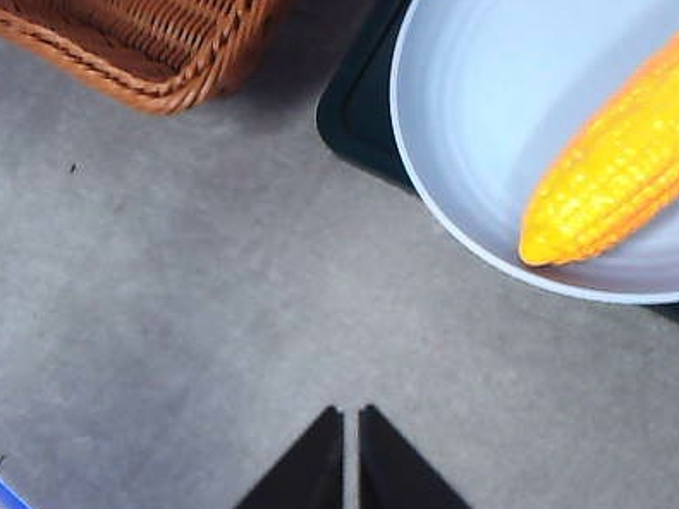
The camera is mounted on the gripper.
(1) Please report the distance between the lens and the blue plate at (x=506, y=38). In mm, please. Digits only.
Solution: 356
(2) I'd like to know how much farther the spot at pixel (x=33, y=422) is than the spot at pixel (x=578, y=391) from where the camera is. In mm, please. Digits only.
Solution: 85
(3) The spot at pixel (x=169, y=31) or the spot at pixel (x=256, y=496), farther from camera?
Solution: spot at pixel (x=169, y=31)
